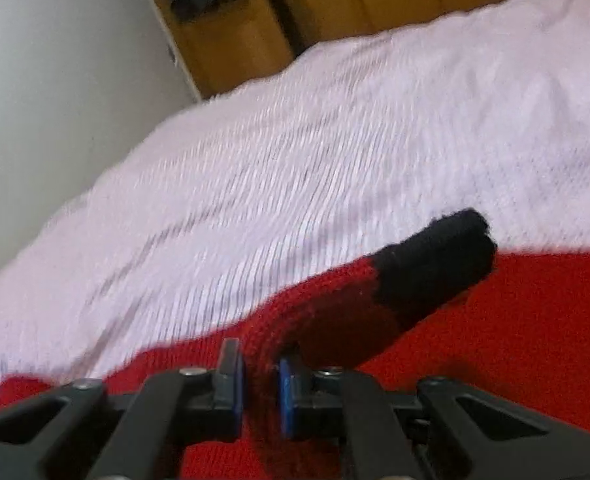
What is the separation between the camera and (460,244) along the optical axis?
0.147 meters

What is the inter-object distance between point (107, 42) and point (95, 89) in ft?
1.335

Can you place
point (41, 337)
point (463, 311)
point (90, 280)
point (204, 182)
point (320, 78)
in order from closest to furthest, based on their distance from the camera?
point (463, 311) → point (41, 337) → point (90, 280) → point (204, 182) → point (320, 78)

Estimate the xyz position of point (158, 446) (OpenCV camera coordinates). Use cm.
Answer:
(-2.0, 3.2, 6.7)

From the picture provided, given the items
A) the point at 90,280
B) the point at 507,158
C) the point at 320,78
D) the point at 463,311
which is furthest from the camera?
the point at 320,78

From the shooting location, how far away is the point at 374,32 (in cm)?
252.4

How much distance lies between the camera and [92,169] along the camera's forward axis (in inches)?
95.88

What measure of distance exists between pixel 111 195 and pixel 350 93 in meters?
0.498

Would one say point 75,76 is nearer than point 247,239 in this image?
No

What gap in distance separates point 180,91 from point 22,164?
161.1 centimetres

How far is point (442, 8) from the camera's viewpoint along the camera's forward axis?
232.7cm

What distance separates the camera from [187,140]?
105.5 cm

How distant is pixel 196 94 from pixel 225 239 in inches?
129.02

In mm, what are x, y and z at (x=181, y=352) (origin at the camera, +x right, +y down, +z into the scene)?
(-86, 85, 356)

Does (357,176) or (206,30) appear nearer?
(357,176)

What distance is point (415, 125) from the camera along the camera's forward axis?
0.593 m

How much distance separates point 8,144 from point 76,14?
106.6 centimetres

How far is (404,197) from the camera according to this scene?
0.427 metres

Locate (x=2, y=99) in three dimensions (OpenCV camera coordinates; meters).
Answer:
(-1.379, -0.672, 1.943)

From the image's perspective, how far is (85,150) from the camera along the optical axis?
7.882 ft

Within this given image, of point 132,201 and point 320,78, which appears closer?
point 132,201

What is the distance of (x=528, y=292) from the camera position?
0.871ft

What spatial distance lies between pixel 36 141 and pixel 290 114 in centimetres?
177.1
